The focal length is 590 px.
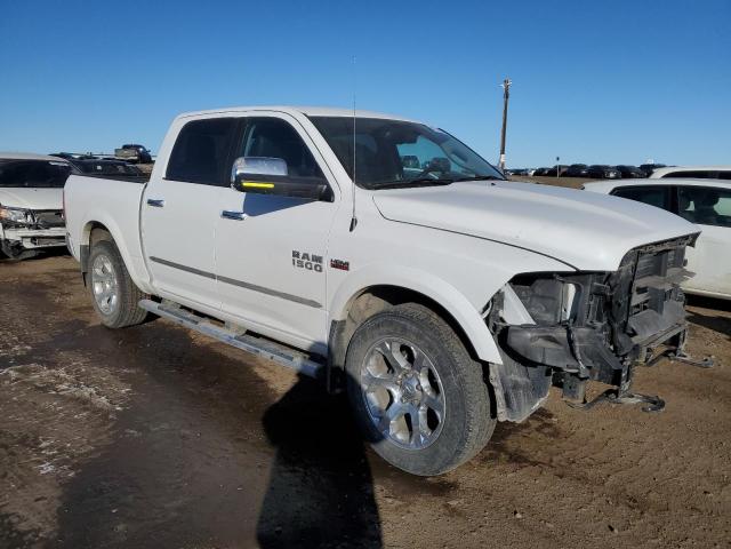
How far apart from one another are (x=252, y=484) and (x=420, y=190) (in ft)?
6.50

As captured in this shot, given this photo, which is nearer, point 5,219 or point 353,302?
point 353,302

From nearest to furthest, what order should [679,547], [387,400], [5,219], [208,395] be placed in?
[679,547] < [387,400] < [208,395] < [5,219]

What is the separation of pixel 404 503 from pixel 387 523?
0.65 ft

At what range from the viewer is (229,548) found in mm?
2699

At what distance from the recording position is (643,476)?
3389 mm

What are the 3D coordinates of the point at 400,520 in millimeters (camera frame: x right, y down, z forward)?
(173, 1222, 2936)

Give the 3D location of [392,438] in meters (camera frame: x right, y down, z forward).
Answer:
(0.15, 0.94, 3.40)

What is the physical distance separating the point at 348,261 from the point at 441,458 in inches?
47.4

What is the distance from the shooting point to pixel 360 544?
275 centimetres

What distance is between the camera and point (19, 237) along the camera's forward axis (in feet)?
31.7

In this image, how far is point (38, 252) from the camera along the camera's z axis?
10.9 metres

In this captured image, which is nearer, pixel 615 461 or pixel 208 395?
pixel 615 461

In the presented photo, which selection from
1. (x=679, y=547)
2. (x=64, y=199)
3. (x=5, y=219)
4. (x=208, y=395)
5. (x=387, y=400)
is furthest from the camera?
(x=5, y=219)

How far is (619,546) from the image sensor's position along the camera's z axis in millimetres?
2773

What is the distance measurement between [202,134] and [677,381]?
4.38 m

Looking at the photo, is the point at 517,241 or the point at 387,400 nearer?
the point at 517,241

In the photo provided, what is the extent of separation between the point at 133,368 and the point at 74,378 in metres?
0.45

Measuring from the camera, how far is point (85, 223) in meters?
5.87

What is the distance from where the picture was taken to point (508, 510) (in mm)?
3047

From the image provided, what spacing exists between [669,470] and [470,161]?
2.53 m

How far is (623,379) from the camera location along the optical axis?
9.43 ft

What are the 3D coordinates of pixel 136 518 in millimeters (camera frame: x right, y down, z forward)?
(-1131, 1204, 2920)
